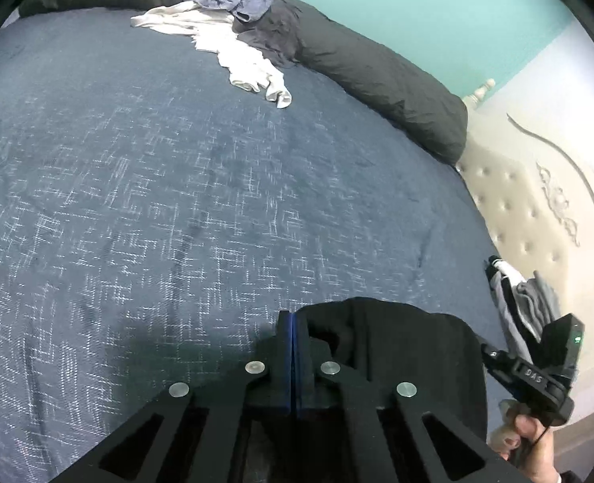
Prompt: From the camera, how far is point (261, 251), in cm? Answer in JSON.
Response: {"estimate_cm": 20.1}

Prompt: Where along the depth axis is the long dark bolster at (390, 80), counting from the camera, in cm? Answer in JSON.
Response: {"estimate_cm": 64.9}

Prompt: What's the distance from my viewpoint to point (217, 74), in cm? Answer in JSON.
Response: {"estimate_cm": 32.3}

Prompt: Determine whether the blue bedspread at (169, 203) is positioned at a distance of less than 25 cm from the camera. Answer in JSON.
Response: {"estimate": true}

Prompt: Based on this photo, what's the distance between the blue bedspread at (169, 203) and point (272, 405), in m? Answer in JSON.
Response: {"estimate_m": 0.164}

